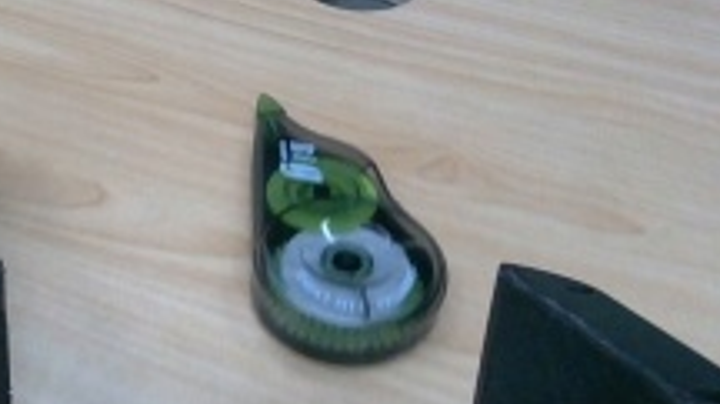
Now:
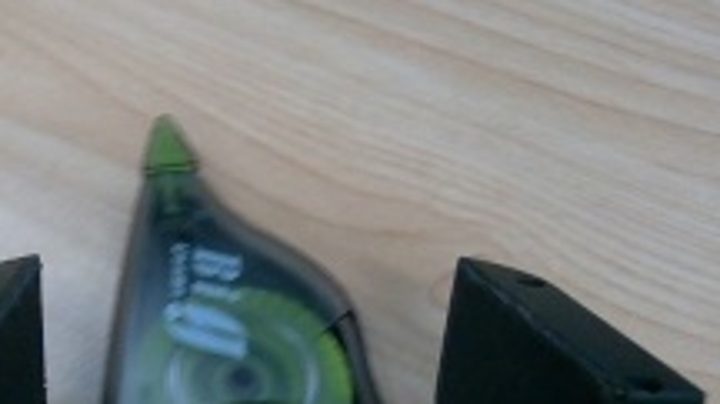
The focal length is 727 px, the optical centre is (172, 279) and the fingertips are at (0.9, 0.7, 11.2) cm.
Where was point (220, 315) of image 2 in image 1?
[307, 166]
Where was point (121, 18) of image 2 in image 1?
[227, 59]
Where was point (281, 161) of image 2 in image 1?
[327, 120]
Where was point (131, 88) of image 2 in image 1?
[239, 91]
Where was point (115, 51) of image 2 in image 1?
[226, 74]
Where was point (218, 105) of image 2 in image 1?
[289, 96]
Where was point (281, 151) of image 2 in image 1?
[327, 116]
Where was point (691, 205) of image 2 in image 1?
[567, 129]
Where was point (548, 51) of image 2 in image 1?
[479, 62]
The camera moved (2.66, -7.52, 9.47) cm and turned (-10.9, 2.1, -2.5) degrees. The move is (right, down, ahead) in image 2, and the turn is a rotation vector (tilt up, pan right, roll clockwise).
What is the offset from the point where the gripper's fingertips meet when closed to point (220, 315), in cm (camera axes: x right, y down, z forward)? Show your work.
In image 1: (307, 166)
Lens distortion: small
Corrected for the turn = (307, 166) rotated by (10.9, -2.1, 2.5) degrees = (294, 25)
Parallax in y = 25 - 315 = -290 px
Pixels from centre = 25 - 279 = -254 px
Depth = (focal length × move down - pixels from centre × move ahead) / parallax = (727 × (-7.52) - (-254) × 9.47) / (-290) = (-5467.04 - (-2405.38)) / (-290) = -3061.66 / (-290) = 10.6 cm
Right of the camera = (x - centre x) × depth / focal length = (220 - 172) × 10.6 / 727 = 0.7 cm
Down from the camera = (y - centre y) × depth / focal length = (315 - 279) × 10.6 / 727 = 0.5 cm
From the fingertips = (right, down, depth) - fingertips = (0.7, 0.5, 10.6) - (0.9, 0.7, 11.2) = (-0.2, -0.2, -0.6) cm
If I closed now, would that point be between the fingertips? yes
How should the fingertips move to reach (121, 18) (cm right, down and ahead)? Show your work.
In image 1: (227, 59)
Lens distortion: small
Corrected for the turn = (227, 59) rotated by (10.9, -2.1, 2.5) degrees = (217, -100)
Parallax in y = -100 - 18 = -118 px
Pixels from centre = -100 - 279 = -379 px
Depth = (focal length × move down - pixels from centre × move ahead) / parallax = (727 × (-7.52) - (-379) × 9.47) / (-118) = (-5467.04 - (-3589.13)) / (-118) = -1877.91 / (-118) = 15.9 cm
Right of the camera = (x - centre x) × depth / focal length = (121 - 172) × 15.9 / 727 = -1.1 cm
Down from the camera = (y - centre y) × depth / focal length = (18 - 279) × 15.9 / 727 = -5.7 cm
From the fingertips = (right, down, depth) - fingertips = (-1.1, -5.7, 15.9) - (0.9, 0.7, 11.2) = (-2.0, -6.4, 4.7) cm
If I closed now, would that point be between the fingertips? no
